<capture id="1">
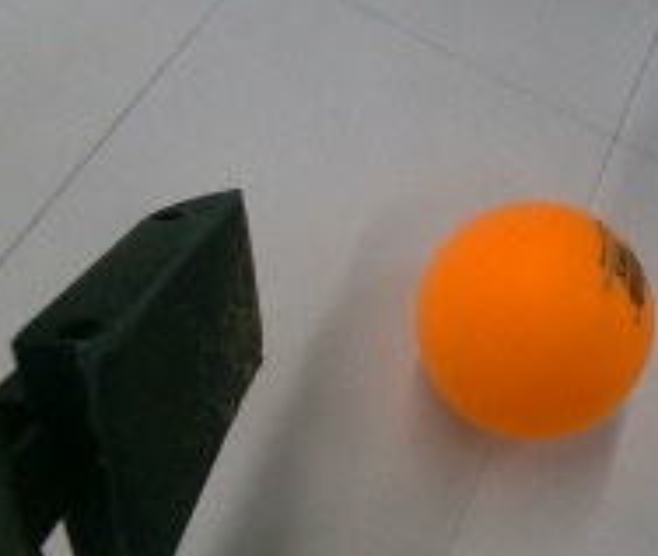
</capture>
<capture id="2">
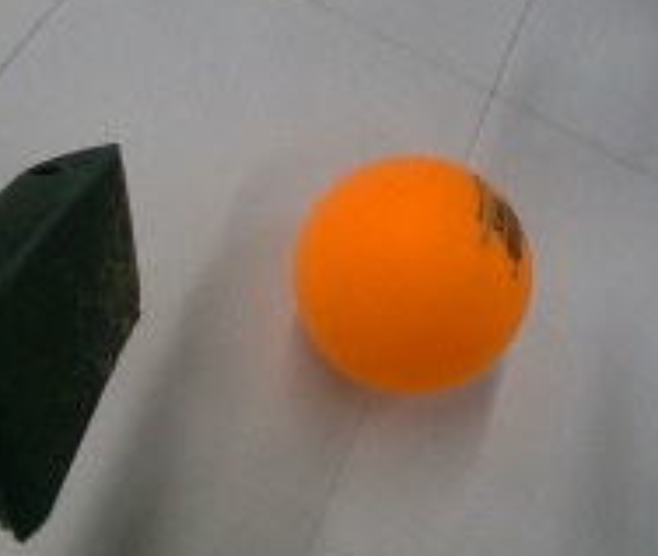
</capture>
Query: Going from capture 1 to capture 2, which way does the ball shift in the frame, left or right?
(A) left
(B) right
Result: (A)
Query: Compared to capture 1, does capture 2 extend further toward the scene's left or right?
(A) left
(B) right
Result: (B)
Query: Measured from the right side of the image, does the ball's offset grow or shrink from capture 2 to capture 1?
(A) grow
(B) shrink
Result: (B)
